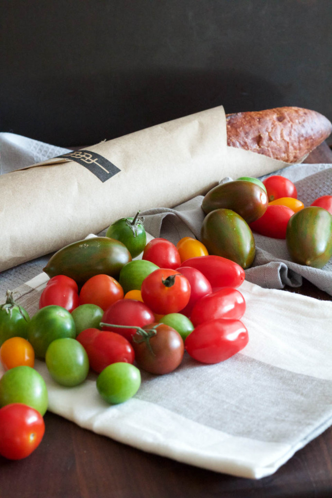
**Question:** closer to camera: the cherry tomato seen at (217, 270) or the yellow cherry tomato seen at (289, 203)?
**Answer:** the cherry tomato

**Question:** closer to camera: the dark green striped tomato seen at (237, 199) or the elongated red tomato seen at (216, 340)?
**Answer:** the elongated red tomato

**Question:** Checking: how far is the orange cherry tomato seen at (101, 291) from my camera right now?
**Answer:** 49 cm

**Question:** Looking at this picture, how long is the elongated red tomato seen at (216, 340)?
**Answer:** 4 cm

